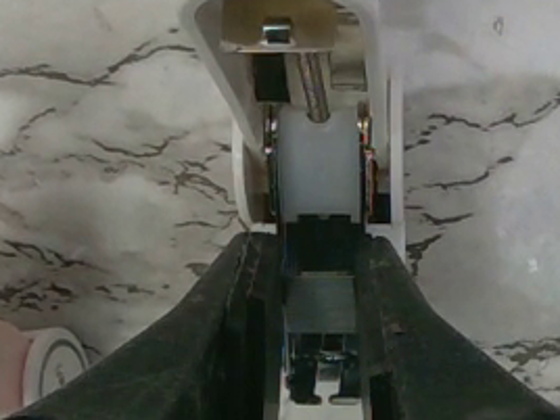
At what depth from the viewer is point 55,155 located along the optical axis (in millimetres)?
176

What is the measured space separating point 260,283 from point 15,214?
78mm

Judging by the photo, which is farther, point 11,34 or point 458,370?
point 11,34

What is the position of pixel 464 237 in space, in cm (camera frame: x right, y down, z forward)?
(3.5, 0.5, 17.0)

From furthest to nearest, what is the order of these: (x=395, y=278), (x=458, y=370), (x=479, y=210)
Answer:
1. (x=479, y=210)
2. (x=395, y=278)
3. (x=458, y=370)

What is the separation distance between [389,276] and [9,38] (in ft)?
0.301

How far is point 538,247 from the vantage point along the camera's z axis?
0.169m

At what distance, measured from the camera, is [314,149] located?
0.479 ft

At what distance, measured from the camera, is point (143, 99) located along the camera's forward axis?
0.559 feet

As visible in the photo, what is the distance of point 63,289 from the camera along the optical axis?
18.5 centimetres

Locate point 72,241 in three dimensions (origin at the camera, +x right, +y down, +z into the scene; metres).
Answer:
(-0.040, 0.006, 0.181)

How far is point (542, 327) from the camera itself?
173 mm

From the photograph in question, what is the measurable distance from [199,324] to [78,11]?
0.278 ft

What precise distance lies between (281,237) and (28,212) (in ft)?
0.193

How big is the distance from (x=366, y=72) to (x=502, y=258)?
0.067m

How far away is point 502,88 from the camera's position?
6.31 inches

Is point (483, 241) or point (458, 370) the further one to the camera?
point (483, 241)

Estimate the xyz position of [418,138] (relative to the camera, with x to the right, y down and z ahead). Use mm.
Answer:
(26, -13, 165)

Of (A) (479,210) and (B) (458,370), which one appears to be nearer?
(B) (458,370)

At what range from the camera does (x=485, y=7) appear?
0.156m

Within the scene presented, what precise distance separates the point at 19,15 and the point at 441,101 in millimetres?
79

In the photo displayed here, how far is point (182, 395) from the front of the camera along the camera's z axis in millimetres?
83

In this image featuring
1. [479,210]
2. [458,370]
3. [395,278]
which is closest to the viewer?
[458,370]
